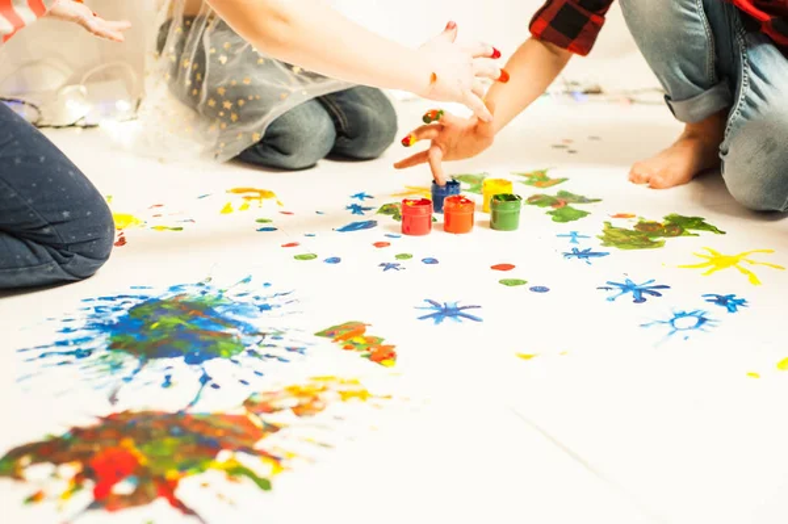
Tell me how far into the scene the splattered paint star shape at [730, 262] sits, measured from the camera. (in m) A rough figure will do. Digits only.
1.36
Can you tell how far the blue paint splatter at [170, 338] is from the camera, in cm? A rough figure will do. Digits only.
120
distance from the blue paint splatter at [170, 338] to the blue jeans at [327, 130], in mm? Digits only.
658
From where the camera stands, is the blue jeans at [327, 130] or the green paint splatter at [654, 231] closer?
green paint splatter
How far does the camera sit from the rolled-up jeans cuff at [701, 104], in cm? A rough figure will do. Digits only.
163
